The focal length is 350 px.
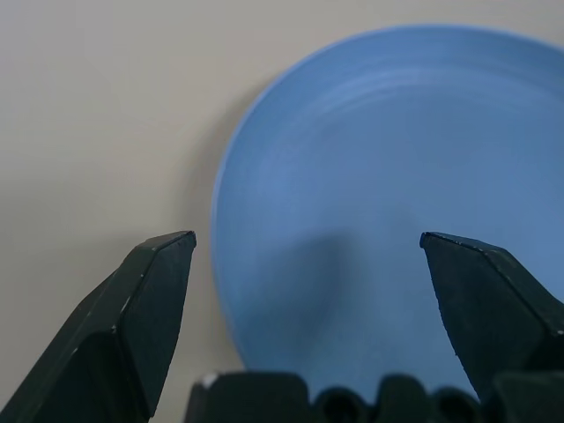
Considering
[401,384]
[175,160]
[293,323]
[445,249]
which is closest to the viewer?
[401,384]

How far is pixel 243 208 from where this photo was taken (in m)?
0.127

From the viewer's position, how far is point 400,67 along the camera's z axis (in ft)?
0.496

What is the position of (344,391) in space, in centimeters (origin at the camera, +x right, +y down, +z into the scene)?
(1.1, 3.1, 6.1)

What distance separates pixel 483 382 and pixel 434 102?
0.388 ft

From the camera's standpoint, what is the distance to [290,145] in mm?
139

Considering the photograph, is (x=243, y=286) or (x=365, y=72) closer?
(x=243, y=286)

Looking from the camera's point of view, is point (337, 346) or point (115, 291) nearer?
point (115, 291)

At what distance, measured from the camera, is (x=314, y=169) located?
0.454 feet

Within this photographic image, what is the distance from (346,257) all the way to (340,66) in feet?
0.265

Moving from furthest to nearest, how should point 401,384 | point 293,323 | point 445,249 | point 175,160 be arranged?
point 175,160 > point 293,323 > point 445,249 > point 401,384

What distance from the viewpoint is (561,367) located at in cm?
6.2

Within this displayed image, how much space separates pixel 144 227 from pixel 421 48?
5.42 inches

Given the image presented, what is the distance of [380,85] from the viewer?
15.1cm

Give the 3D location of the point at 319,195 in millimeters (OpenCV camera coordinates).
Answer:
(15, -9, 134)

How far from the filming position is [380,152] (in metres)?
0.142

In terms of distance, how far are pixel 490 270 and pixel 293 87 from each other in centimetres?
9.9

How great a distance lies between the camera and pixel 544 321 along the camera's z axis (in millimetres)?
62

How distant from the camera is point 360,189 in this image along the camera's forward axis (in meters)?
0.136

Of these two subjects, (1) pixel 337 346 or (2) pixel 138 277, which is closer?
(2) pixel 138 277

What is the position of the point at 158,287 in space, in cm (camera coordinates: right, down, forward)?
(-2.6, 1.5, 7.6)

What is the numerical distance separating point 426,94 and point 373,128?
3.1 cm
